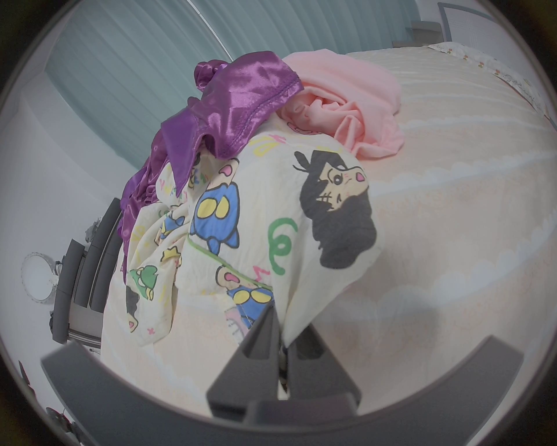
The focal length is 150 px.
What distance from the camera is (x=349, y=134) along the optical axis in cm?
9.4

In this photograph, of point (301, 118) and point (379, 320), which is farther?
point (301, 118)

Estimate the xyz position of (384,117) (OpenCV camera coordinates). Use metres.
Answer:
(0.085, -0.085, 0.089)

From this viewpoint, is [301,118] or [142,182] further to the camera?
[142,182]

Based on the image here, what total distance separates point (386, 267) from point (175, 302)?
17.2 centimetres

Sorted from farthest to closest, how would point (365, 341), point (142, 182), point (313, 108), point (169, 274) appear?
point (142, 182) > point (169, 274) > point (313, 108) > point (365, 341)

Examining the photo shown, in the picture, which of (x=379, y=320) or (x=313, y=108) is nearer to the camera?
(x=379, y=320)

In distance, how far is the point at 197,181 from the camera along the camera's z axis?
0.084 m

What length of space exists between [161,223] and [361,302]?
0.182 meters

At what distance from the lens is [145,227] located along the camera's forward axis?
0.133 metres

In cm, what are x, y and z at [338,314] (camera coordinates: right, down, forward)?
(3.1, 4.6, 6.6)

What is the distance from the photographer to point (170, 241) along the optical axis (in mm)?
124

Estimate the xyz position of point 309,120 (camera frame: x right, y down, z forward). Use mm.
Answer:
(24, -79, 99)

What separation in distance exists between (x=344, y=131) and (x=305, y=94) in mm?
41

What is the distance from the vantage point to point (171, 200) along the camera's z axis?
0.400ft

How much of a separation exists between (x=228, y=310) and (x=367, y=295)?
0.087 meters

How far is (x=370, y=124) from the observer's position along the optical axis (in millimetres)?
87

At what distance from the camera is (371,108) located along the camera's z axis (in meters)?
0.085

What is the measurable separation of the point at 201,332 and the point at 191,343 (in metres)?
0.015

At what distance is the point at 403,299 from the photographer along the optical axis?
57 mm

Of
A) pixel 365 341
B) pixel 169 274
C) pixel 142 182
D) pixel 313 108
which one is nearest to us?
pixel 365 341

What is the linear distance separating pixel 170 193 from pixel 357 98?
0.176 m

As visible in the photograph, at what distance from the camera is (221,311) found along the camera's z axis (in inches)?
3.63
